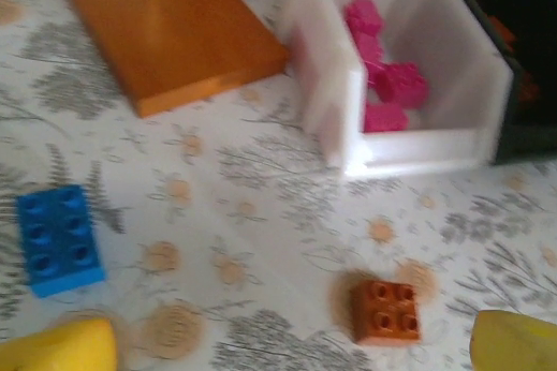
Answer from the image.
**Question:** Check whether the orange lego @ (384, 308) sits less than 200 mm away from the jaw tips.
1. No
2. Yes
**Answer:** 2. Yes

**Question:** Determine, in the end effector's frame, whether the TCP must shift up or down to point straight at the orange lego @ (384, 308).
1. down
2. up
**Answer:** 1. down

